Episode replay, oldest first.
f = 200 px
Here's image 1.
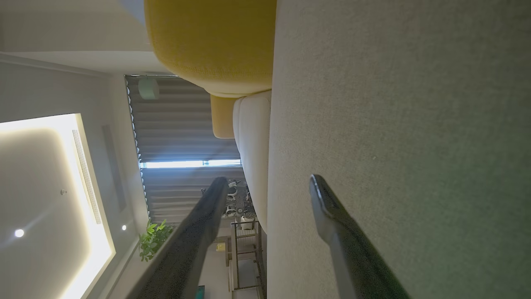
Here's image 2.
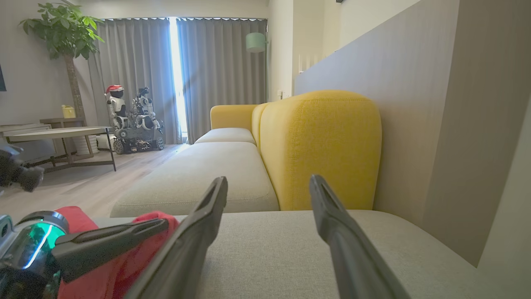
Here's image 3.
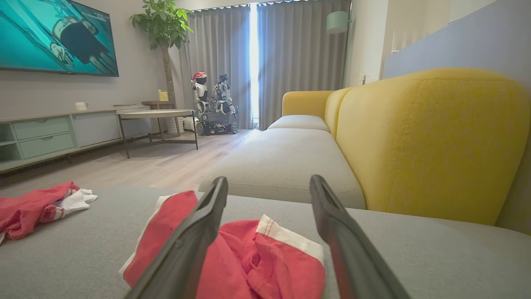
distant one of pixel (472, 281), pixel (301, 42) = pixel (301, 42)
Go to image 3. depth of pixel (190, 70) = 382 centimetres
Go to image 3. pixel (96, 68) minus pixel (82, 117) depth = 35 centimetres
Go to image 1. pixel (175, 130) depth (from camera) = 367 centimetres
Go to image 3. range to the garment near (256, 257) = 24 centimetres
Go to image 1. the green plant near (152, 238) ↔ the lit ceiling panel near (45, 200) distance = 155 centimetres
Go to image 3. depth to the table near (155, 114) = 201 centimetres
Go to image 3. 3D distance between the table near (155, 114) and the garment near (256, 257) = 217 centimetres
